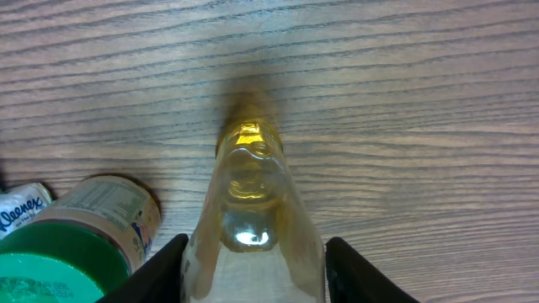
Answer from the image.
| the green-lidded jar at x=62, y=265 fingertip range | 0.09 m. |
